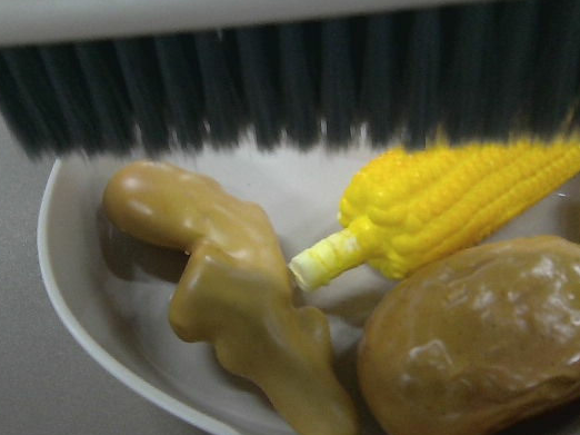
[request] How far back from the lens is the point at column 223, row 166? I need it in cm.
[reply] Its depth is about 24.2 centimeters.
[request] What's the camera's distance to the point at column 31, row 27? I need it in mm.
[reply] The camera is 72 millimeters from the point at column 31, row 27.
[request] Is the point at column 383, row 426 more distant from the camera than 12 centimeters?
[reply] yes
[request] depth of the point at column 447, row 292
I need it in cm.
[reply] Looks like 16.2 centimeters.
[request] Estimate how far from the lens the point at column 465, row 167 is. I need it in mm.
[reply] I'd estimate 186 millimeters.
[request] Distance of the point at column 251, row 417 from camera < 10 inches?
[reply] yes
